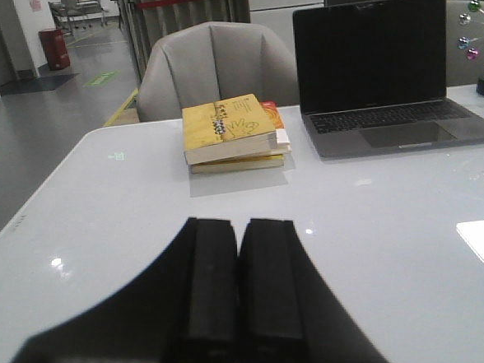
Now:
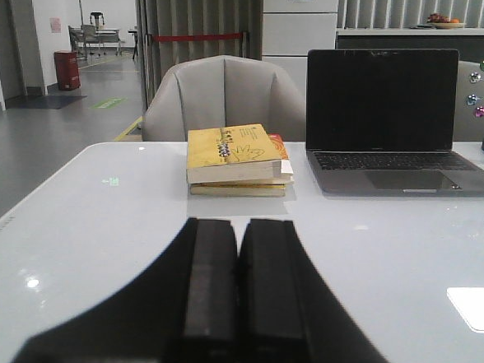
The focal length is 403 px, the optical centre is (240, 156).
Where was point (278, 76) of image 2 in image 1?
[266, 38]
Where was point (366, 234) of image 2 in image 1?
[364, 195]
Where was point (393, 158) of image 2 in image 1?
[387, 112]
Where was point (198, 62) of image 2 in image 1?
[184, 32]
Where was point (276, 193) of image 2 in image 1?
[275, 163]
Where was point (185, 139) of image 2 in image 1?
[181, 116]
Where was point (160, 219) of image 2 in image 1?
[166, 203]
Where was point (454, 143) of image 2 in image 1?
[448, 89]
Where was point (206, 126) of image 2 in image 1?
[200, 99]
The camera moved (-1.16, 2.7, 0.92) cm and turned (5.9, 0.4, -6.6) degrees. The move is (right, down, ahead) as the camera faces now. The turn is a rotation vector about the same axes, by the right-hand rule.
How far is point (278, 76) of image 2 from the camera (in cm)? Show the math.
Same point in image 1: (266, 38)
Lens distortion: small
Corrected for the turn = (266, 38) rotated by (-5.9, -0.4, 6.6) degrees = (273, 85)
Disparity in y = 85 − 76 = 9 px, too small to triangulate
Estimated depth ≈ 120.3 cm
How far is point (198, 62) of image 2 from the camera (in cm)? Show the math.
Same point in image 1: (184, 32)
Lens distortion: small
Corrected for the turn = (184, 32) rotated by (-5.9, -0.4, 6.6) degrees = (195, 70)
Disparity in y = 70 − 62 = 8 px, too small to triangulate
Estimated depth ≈ 123.0 cm
